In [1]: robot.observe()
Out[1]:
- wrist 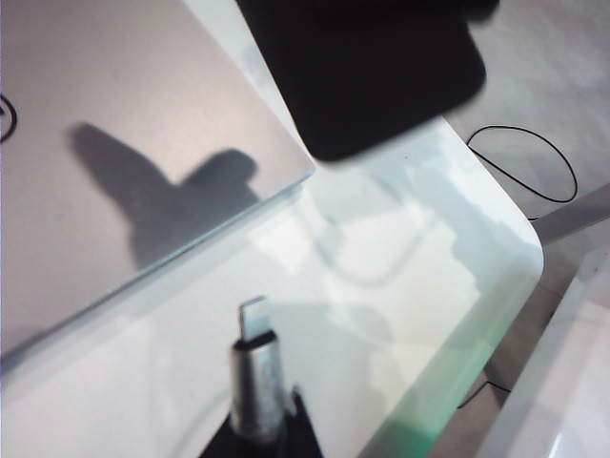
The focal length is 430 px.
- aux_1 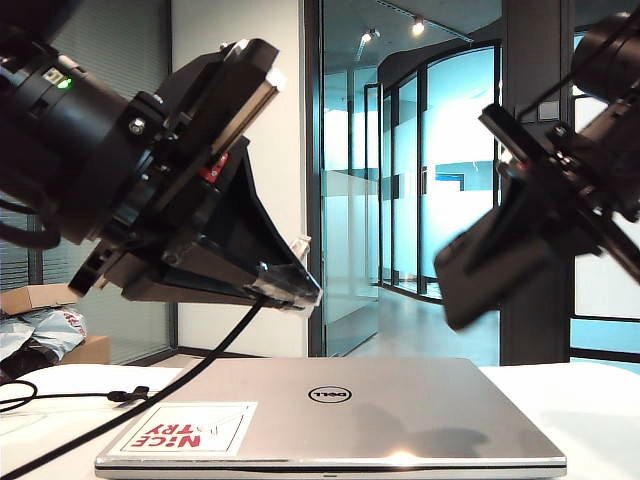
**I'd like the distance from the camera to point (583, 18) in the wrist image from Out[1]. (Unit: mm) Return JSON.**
{"estimate_mm": 2784}

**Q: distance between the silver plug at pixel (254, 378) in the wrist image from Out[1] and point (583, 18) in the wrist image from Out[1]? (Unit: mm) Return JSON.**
{"estimate_mm": 3510}

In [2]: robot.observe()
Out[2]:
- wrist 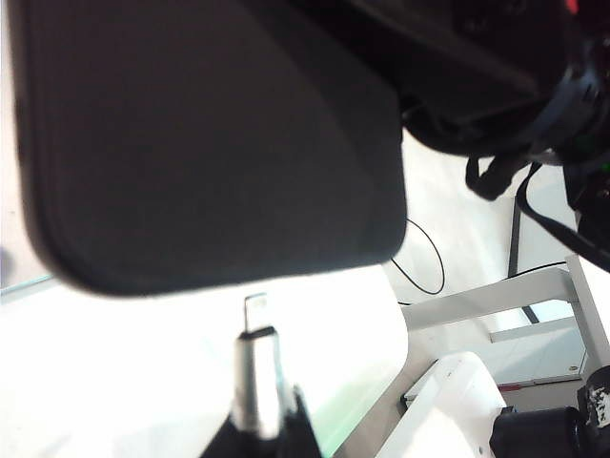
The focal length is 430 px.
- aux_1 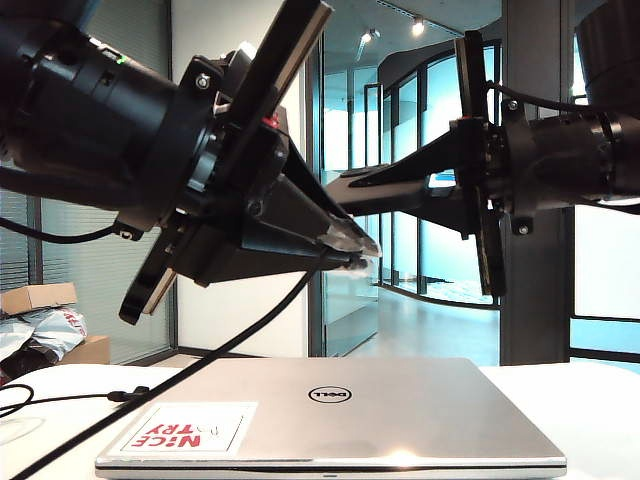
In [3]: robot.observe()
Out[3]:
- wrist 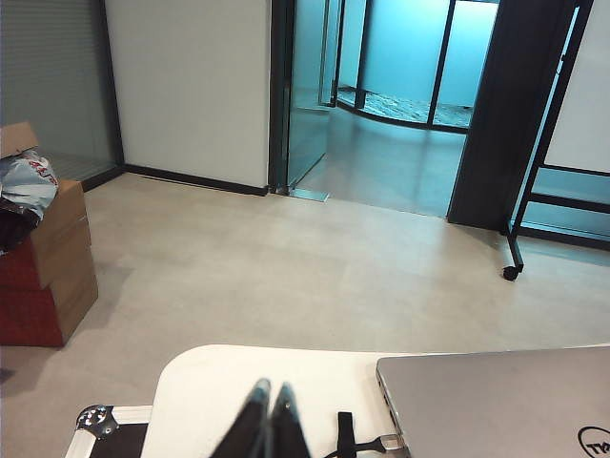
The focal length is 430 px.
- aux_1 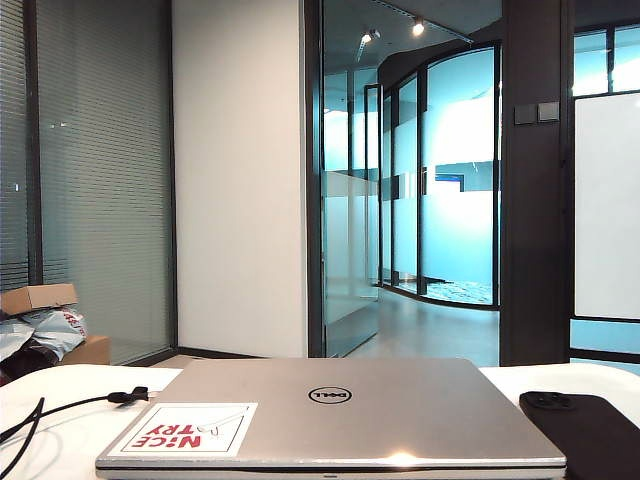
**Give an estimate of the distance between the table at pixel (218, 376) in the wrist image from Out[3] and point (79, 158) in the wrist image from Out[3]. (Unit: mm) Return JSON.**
{"estimate_mm": 2449}

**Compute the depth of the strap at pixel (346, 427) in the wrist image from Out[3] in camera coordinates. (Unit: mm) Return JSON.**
{"estimate_mm": 369}

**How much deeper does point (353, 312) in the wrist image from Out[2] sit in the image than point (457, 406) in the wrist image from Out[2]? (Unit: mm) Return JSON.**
{"estimate_mm": 55}

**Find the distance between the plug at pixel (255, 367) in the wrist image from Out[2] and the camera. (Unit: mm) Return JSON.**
{"estimate_mm": 82}

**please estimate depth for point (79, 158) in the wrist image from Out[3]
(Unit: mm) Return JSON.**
{"estimate_mm": 2462}

